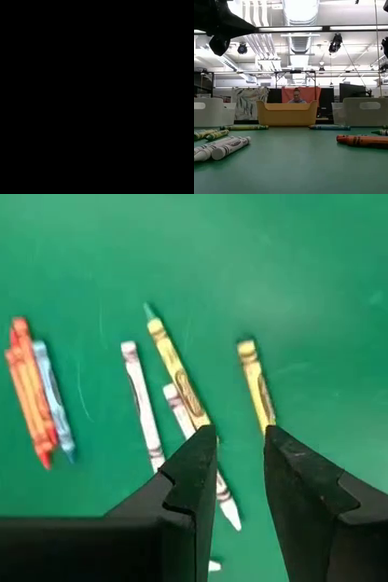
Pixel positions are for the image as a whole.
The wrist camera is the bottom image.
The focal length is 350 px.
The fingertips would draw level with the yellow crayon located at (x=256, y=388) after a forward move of 7.3 cm.
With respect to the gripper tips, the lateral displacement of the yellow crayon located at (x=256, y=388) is 1.2 cm to the right.
